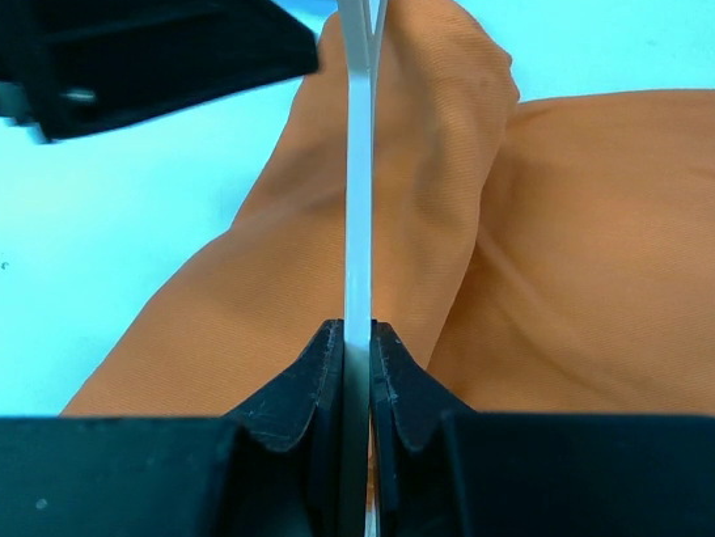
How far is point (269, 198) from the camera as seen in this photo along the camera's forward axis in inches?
10.73

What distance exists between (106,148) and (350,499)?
402 millimetres

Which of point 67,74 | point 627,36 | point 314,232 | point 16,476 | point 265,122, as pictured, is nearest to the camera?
point 16,476

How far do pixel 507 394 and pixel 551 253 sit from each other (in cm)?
7.3

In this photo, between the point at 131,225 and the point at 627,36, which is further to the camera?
the point at 131,225

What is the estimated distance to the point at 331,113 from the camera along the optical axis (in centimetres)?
27.4

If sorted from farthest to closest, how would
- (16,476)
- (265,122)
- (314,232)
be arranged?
(265,122), (314,232), (16,476)

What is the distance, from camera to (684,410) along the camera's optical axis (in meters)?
0.220

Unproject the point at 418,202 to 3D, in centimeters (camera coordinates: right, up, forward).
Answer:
(2.4, 2.6, 20.6)

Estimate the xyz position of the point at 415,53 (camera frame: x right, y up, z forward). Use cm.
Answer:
(2.5, 9.1, 21.6)

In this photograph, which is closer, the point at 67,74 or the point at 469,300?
the point at 67,74

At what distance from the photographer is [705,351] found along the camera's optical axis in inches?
8.83

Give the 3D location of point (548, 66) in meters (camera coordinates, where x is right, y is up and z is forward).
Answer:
(0.122, 0.129, 0.326)

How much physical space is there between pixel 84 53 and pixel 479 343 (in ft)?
0.665

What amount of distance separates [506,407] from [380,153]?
13.1 cm

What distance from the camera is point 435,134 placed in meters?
0.210

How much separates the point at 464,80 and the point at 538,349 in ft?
0.417

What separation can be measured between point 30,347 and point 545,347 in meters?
0.346

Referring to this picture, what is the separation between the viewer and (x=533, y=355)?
0.244 metres

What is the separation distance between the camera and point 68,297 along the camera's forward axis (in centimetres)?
37.3

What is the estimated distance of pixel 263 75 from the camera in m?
0.160

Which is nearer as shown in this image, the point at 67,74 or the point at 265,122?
the point at 67,74

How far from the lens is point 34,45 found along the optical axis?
12.4cm
